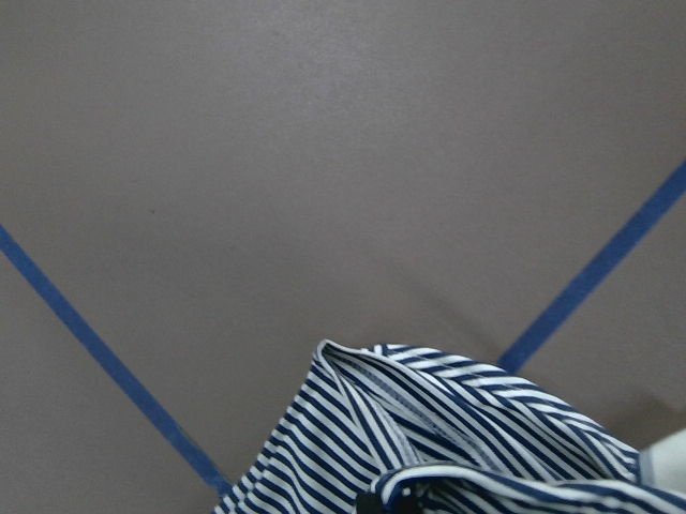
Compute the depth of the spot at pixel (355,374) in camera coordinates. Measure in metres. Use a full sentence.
The spot at pixel (355,374) is at a depth of 0.232 metres.
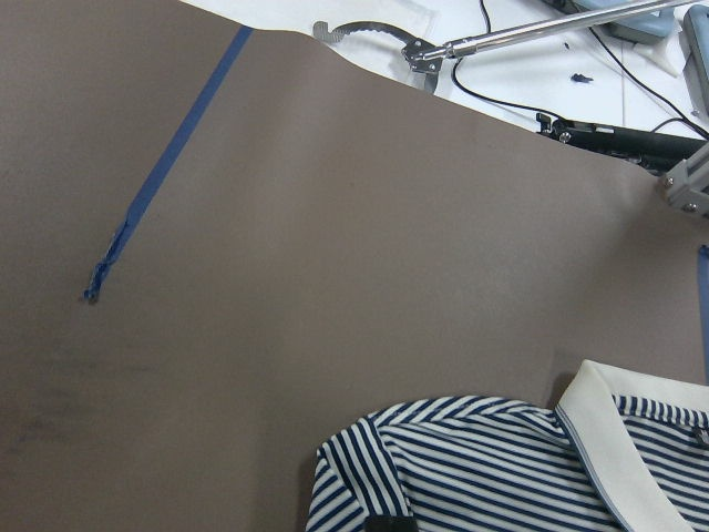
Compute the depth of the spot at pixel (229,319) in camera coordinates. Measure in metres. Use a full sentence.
The spot at pixel (229,319) is at a depth of 0.298 metres.
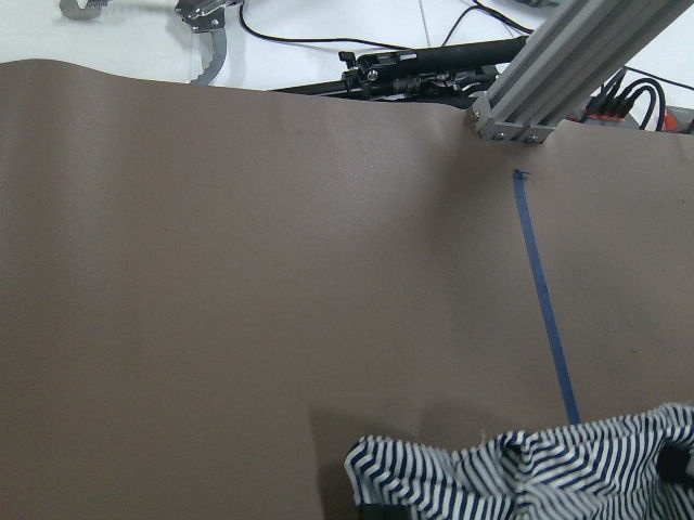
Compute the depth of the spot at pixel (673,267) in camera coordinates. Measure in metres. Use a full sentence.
The spot at pixel (673,267) is at a depth of 0.448 metres.
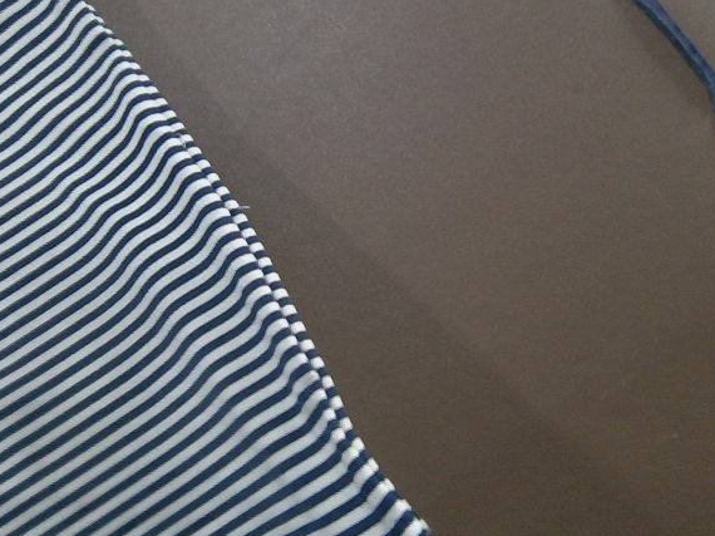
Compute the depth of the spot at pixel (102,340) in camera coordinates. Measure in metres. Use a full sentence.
The spot at pixel (102,340) is at a depth of 0.192 metres.
